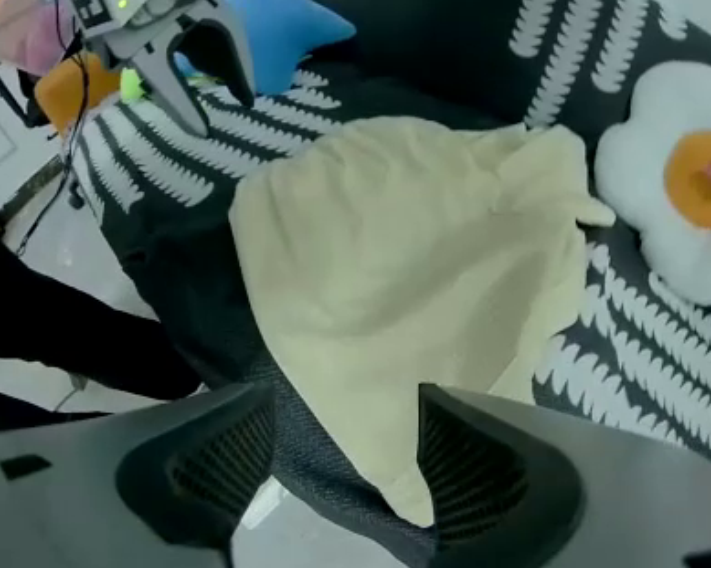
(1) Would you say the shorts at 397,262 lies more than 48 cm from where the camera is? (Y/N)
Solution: N
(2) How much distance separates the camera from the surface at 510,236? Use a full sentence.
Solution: The camera's distance to the surface at 510,236 comes out to 22.4 cm.
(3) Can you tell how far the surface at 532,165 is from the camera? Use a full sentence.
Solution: The camera is separated from the surface at 532,165 by 27.3 cm.
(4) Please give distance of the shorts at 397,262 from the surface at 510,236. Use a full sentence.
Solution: The vector from the shorts at 397,262 to the surface at 510,236 has a length of 10.4 cm.
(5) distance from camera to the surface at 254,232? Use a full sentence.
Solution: The camera depth at the surface at 254,232 is 25.6 cm.
